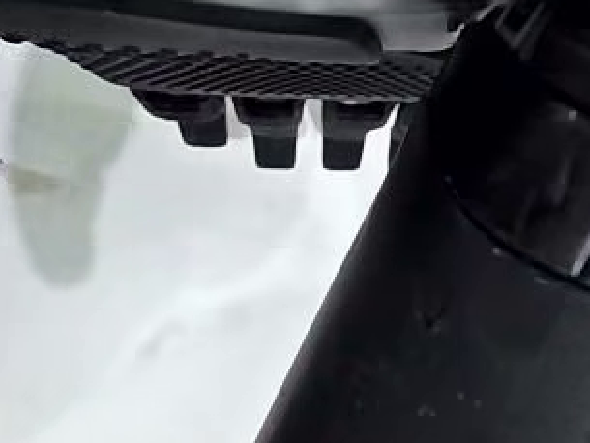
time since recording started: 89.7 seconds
Which sits further from the lens, the spot at pixel <140, 70> or the spot near <126, 333>?
the spot near <126, 333>
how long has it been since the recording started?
it's been 89.7 seconds since the recording started.
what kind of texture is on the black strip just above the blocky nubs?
fine slanted ridges
Between the spot at pixel <37, 310> and the spot at pixel <204, 120>, which is nearer the lens?
the spot at pixel <204, 120>
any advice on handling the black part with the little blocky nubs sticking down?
keep the nubs from catching or scraping on anything as you move it.
Which one is deeper in the image, the spot at pixel <331, 420> or the spot at pixel <86, 442>?
the spot at pixel <86, 442>
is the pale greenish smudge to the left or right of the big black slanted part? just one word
left
